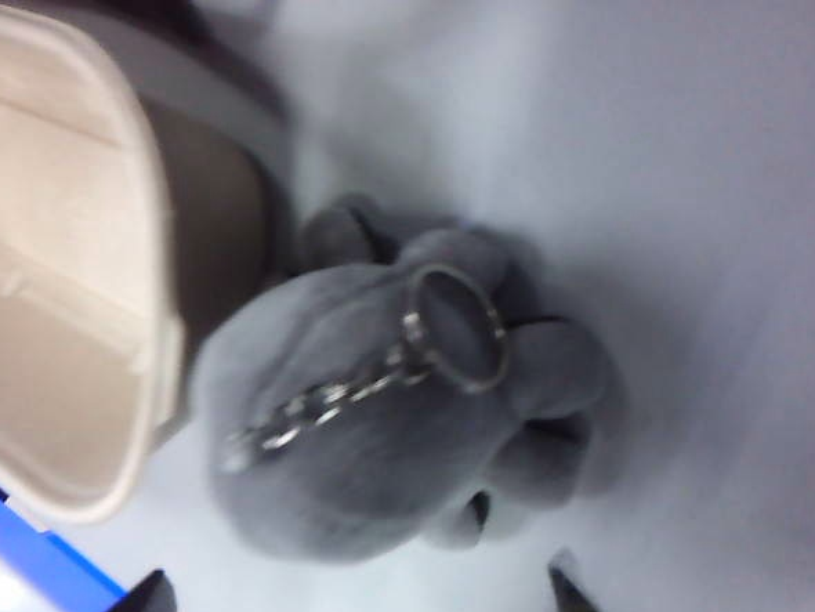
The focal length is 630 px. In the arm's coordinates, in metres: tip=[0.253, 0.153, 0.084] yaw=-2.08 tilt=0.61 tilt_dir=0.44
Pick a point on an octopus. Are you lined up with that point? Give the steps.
Octopus: at (369, 442)
Spot straight below the gripper: (402, 536)
Error right in the picture: about -0.004 m
Error up in the picture: about 0.017 m
Picture right, in the arm's axes = (cos(yaw), sin(yaw)) = (cos(-2.08), sin(-2.08)) = (-0.487, -0.873)
Picture up, in the arm's axes = (-sin(yaw), cos(yaw)) = (0.873, -0.487)
Move = error right * picture right + error up * picture up = -0.004 * (-0.487, -0.873) + 0.017 * (0.873, -0.487) = (0.017, -0.005) m
New position = tip + move = (0.253, 0.153) + (0.017, -0.005) = (0.270, 0.148) m
Length of the move = sqrt(0.017^2 + (-0.005)^2) = 0.018 m
Lined up (within 0.02 m)? 0.018 < 0.02, so yes
